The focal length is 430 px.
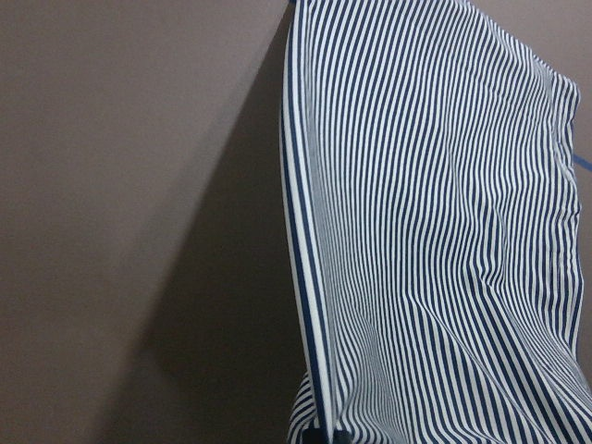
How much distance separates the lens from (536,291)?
409 millimetres

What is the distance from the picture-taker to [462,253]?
36.6 centimetres

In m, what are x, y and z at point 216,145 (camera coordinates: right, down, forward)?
(-0.054, -0.054, 0.295)

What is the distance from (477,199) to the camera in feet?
1.255

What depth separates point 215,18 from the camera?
0.302 meters

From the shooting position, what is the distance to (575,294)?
0.420m

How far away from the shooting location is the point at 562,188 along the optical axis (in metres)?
0.439

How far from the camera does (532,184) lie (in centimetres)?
42.5

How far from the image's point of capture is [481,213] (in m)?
0.381

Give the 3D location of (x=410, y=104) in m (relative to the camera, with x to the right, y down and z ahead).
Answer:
(0.095, -0.101, 0.360)

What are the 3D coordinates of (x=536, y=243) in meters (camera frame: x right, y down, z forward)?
(0.236, 0.019, 0.422)

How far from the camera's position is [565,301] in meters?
0.415
